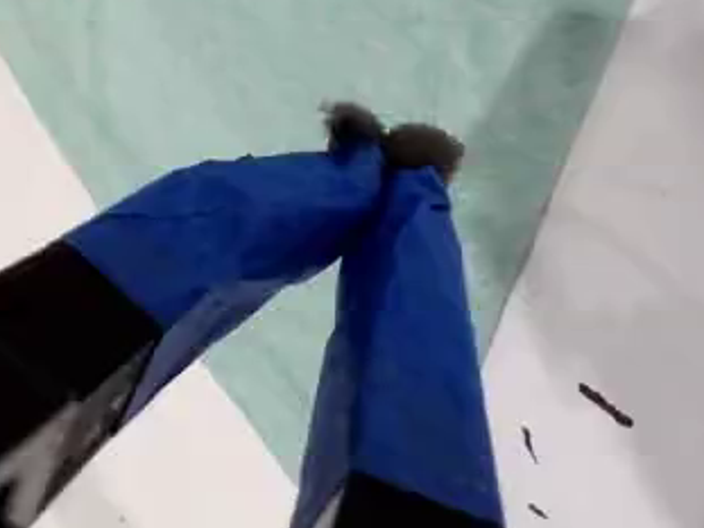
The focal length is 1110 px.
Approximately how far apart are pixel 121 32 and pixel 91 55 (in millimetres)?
18

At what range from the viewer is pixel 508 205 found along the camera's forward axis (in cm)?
29.4

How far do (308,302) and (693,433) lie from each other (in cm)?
12.2

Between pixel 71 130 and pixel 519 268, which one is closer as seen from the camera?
pixel 519 268

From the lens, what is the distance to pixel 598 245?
0.278 meters

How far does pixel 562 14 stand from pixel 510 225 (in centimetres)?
5.7

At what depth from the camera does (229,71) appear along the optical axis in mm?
343

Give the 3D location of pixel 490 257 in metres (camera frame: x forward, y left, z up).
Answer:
(0.299, -0.037, 0.002)

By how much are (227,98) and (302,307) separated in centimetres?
6.9

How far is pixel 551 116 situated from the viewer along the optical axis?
0.922 ft

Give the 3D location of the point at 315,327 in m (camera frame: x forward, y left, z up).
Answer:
(0.338, 0.011, -0.019)

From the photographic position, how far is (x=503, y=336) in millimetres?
298

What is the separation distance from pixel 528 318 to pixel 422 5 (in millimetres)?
90

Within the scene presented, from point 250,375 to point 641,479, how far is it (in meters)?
0.132

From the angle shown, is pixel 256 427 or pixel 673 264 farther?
pixel 256 427

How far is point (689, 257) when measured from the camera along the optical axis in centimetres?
26.4

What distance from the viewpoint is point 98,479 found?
0.407 metres

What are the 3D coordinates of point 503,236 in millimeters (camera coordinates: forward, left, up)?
(296, -41, 7)

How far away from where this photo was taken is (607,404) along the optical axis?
0.925 feet

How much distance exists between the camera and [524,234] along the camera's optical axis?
0.958 ft
